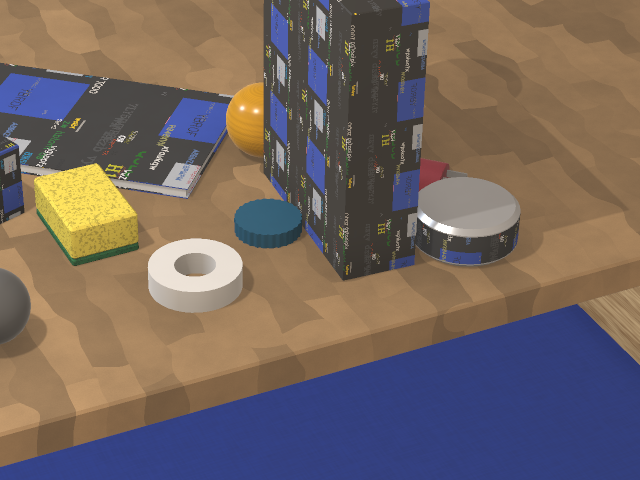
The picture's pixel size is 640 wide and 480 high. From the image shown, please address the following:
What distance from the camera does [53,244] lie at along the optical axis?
137.0cm

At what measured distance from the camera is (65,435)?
1202mm

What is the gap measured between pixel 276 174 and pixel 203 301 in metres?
0.180

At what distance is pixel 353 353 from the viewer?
1.285 metres

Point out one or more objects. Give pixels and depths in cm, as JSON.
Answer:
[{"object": "can", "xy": [467, 221], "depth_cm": 134.5}, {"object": "cap", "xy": [268, 223], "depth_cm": 137.8}]

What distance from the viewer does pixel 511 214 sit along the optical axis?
1.355 m

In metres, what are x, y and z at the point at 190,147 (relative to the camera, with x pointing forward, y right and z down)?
(1.480, -0.111, -0.079)

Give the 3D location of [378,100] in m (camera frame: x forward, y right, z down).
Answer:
(1.257, 0.042, -0.101)

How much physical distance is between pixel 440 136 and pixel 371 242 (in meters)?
0.228

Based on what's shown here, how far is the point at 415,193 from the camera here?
131.7 centimetres

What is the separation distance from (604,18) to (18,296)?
0.745 metres

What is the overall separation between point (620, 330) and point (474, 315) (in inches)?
46.90

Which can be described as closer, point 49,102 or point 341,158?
point 341,158

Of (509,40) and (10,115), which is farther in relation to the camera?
(509,40)

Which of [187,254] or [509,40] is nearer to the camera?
[187,254]

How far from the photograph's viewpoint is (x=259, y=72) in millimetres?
1616

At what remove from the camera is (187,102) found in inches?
60.85

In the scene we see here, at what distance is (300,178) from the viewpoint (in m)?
1.379
